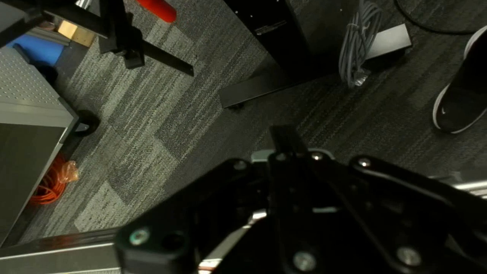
Need to know how long the wheel is before moving on. Reply in plain English.
Looks like 13 cm.
Need depth of the wheel from the camera. Reply in plain English.
The depth is 130 cm.
What's the camera depth reading for the black shoe? Reply in plain English.
Estimated at 83 cm.
